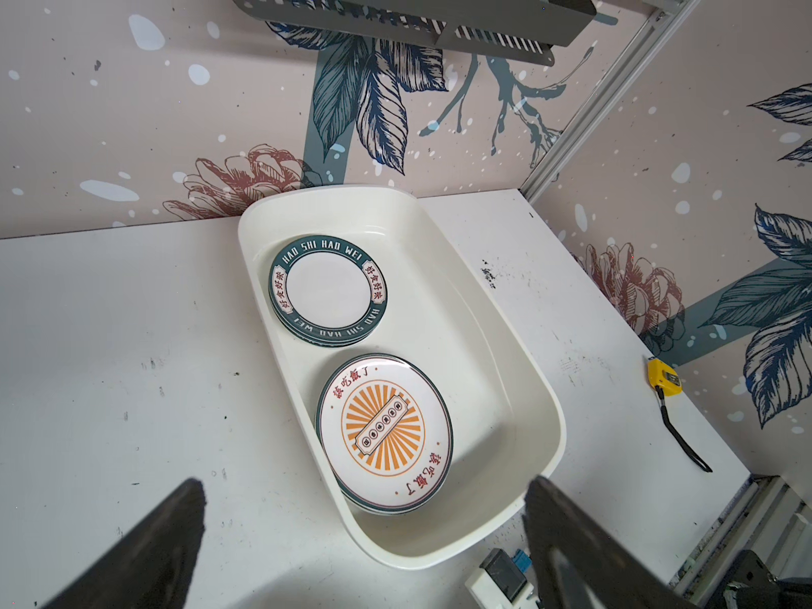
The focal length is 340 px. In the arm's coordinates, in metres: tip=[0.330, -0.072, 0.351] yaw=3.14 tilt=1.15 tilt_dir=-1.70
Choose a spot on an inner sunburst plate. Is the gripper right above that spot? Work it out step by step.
Inner sunburst plate: pixel (384, 432)
Going straight down, the gripper lands at: (272, 558)
Error right in the image ≈ 0.120 m
Error up in the image ≈ 0.123 m
Image right, in the arm's axes = (cos(yaw), sin(yaw)) = (cos(3.14), sin(3.14)) = (-1.000, 0.002)
Image up, in the arm's axes = (-sin(yaw), cos(yaw)) = (-0.002, -1.000)
Move = error right · image right + error up · image up = 0.120 · (-1.000, 0.002) + 0.123 · (-0.002, -1.000) = (-0.120, -0.123) m
Target = tip + move = (0.330, -0.072) + (-0.120, -0.123) = (0.210, -0.195) m
Length of the move = √((-0.120)² + (-0.123)²) = 0.172 m
Lined up (within 0.02 m)? 0.172 ≥ 0.02, so no
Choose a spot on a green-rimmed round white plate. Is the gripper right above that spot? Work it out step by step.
Green-rimmed round white plate: pixel (327, 284)
Going straight down, the gripper lands at: (272, 558)
Error right in the image ≈ 0.029 m
Error up in the image ≈ 0.322 m
Image right, in the arm's axes = (cos(yaw), sin(yaw)) = (cos(3.14), sin(3.14)) = (-1.000, 0.002)
Image up, in the arm's axes = (-sin(yaw), cos(yaw)) = (-0.002, -1.000)
Move = error right · image right + error up · image up = 0.029 · (-1.000, 0.002) + 0.322 · (-0.002, -1.000) = (-0.030, -0.322) m
Target = tip + move = (0.330, -0.072) + (-0.030, -0.322) = (0.300, -0.394) m
Length of the move = √((-0.030)² + (-0.322)²) = 0.323 m
Lined up (within 0.02 m)? 0.323 ≥ 0.02, so no
